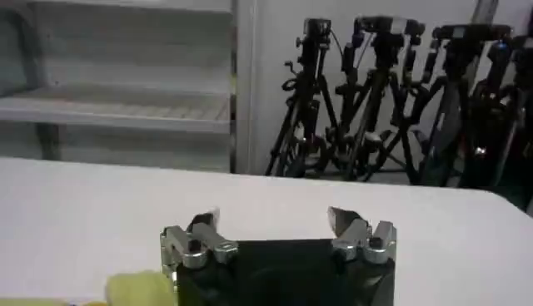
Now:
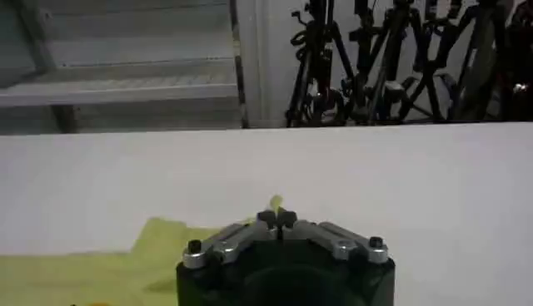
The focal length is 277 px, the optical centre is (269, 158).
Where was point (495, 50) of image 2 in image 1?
[460, 114]
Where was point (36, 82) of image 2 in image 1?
[25, 98]
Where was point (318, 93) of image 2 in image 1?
[304, 138]
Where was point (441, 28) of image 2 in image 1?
[416, 91]
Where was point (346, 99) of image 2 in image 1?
[329, 144]
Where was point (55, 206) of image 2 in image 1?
[54, 237]
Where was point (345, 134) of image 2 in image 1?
[332, 187]
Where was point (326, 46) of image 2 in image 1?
[314, 97]
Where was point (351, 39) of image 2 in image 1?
[336, 93]
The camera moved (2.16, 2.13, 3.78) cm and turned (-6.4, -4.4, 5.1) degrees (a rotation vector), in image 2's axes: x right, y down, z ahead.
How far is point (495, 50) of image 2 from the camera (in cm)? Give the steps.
In image 1: (460, 114)
Lens distortion: small
Corrected for the turn = (460, 114) rotated by (6.4, 4.4, -5.1) degrees = (493, 58)
Disparity in y = 58 - 50 = 8 px, too small to triangulate
Estimated depth: about 91.3 cm
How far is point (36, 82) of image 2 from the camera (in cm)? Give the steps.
In image 1: (25, 98)
Lens distortion: small
Corrected for the turn = (25, 98) rotated by (6.4, 4.4, -5.1) degrees = (50, 90)
Disparity in x = 50 - 36 = 14 px
Pixels from centre = 50 - 269 = -219 px
Depth = (focal length * move right - pixels from centre * move ahead) / disparity = (277 * 2.16 - (-219) * 3.78) / 14 = (598.32 - (-827.82)) / 14 = 1426.14 / 14 = 101.9 cm
